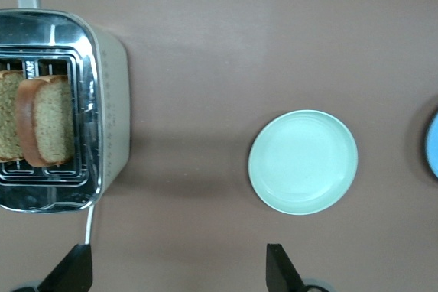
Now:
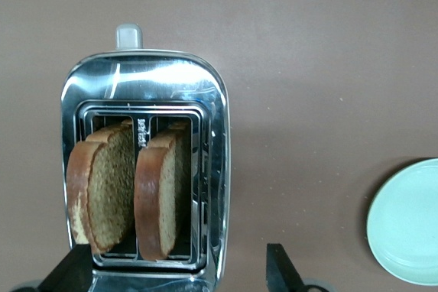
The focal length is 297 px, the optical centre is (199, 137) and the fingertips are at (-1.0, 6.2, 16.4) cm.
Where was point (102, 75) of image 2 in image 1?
out of view
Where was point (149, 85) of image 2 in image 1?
[33, 35]
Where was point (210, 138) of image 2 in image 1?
[82, 76]
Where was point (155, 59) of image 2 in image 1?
[37, 14]
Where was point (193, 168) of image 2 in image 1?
[71, 100]
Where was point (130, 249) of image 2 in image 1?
[29, 166]
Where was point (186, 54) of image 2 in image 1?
[61, 11]
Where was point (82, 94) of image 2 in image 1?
out of view
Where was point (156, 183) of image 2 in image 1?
[31, 102]
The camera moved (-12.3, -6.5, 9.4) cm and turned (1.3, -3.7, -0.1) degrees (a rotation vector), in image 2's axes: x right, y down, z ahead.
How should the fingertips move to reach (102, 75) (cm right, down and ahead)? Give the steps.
Same point in image 1: out of view, so can't triangulate
Depth by eye ≈ 25.3 cm
Right of the camera = (x − centre x) × depth / focal length = (102 − 199) × 25.3 / 297 = -8.3 cm
Down from the camera = (y − centre y) × depth / focal length = (75 − 137) × 25.3 / 297 = -5.3 cm
From the fingertips = (right, down, depth) − fingertips = (-8.3, -5.3, 25.3) − (-1.0, 6.2, 16.4) = (-7.3, -11.5, 8.9) cm
If I closed now, would that point be between the fingertips? no
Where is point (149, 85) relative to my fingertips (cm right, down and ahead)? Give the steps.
Same point in image 1: (33, 35)
Lens distortion: small
With the camera's turn undone = (33, 35) rotated by (-1.3, 3.7, 0.1) degrees = (59, 45)
Shift in x = 59 − 149 = -90 px
Pixels from centre = 59 − 199 = -140 px
Depth = (focal length × move right − pixels from centre × move ahead) / shift = (297 × (-12.3) − (-140) × 9.4) / (-90) = (-3653.1 − (-1316)) / (-90) = -2337.1 / (-90) = 26.0 cm
Right of the camera = (x − centre x) × depth / focal length = (149 − 199) × 26.0 / 297 = -4.4 cm
Down from the camera = (y − centre y) × depth / focal length = (85 − 137) × 26.0 / 297 = -4.6 cm
From the fingertips = (right, down, depth) − fingertips = (-4.4, -4.6, 26.0) − (-1.0, 6.2, 16.4) = (-3.4, -10.8, 9.6) cm
If I closed now, would that point be between the fingertips? no
